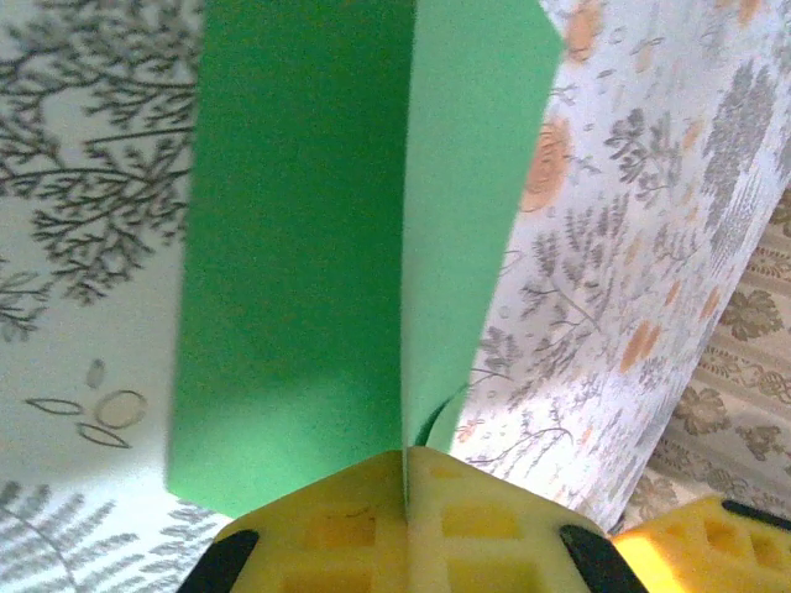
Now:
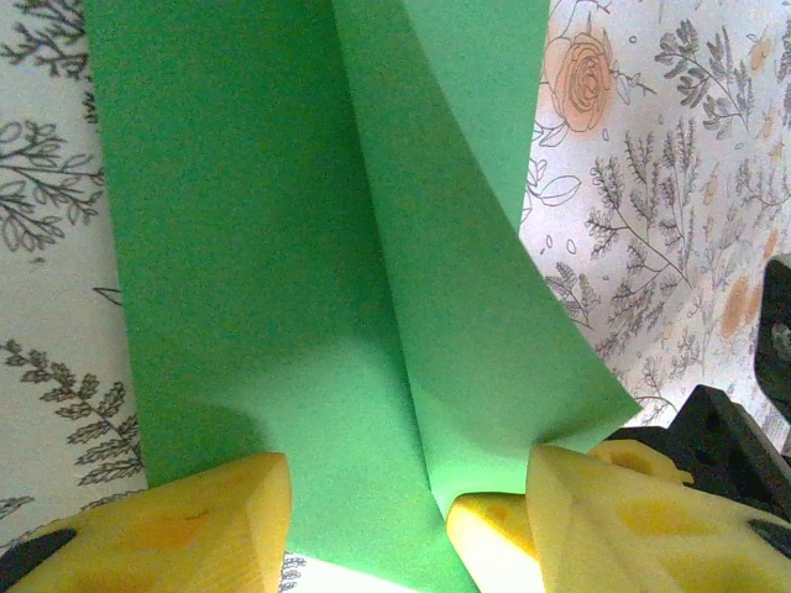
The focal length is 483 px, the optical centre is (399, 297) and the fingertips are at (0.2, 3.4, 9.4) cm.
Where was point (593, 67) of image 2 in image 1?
[550, 153]
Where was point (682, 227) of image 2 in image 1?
[603, 285]
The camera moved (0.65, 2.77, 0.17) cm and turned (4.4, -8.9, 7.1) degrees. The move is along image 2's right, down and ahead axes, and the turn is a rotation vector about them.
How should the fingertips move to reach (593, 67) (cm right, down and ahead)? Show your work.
Same point in image 1: (550, 153)
Lens distortion: small
With the camera's turn undone = (550, 153) rotated by (-4.4, 8.9, -7.1) degrees = (615, 162)
Disparity in y = 162 − 67 = 95 px
Pixels from centre = 162 − 297 = -135 px
Depth = (focal length × move down − pixels from centre × move ahead) ÷ disparity = (483 × 2.77 − (-135) × 0.17) ÷ 95 = (1337.91 − (-22.95)) ÷ 95 = 1360.86 ÷ 95 = 14.3 cm
Right of the camera = (x − centre x) × depth ÷ focal length = (593 − 399) × 14.3 ÷ 483 = 5.7 cm
Down from the camera = (y − centre y) × depth ÷ focal length = (67 − 297) × 14.3 ÷ 483 = -6.8 cm
From the fingertips = (right, down, depth) − fingertips = (5.7, -6.8, 14.3) − (0.2, 3.4, 9.4) = (5.5, -10.2, 4.9) cm
If I closed now, would that point be between the fingertips? no
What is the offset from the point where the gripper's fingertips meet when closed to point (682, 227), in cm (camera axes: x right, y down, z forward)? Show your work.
Same point in image 1: (603, 285)
Lens distortion: small
With the camera's turn undone = (603, 285) rotated by (-4.4, 8.9, -7.1) degrees = (697, 291)
Disparity in y = 291 − 227 = 64 px
Pixels from centre = 291 − 297 = -6 px
Depth = (focal length × move down − pixels from centre × move ahead) ÷ disparity = (483 × 2.77 − (-6) × 0.17) ÷ 64 = (1337.91 − (-1.02)) ÷ 64 = 1338.93 ÷ 64 = 20.9 cm
Right of the camera ≈ 12.4 cm
Down from the camera ≈ -3.0 cm
From the fingertips = (right, down, depth) − fingertips = (12.4, -3.0, 20.9) − (0.2, 3.4, 9.4) = (12.2, -6.4, 11.5) cm
If I closed now, would that point be between the fingertips? no
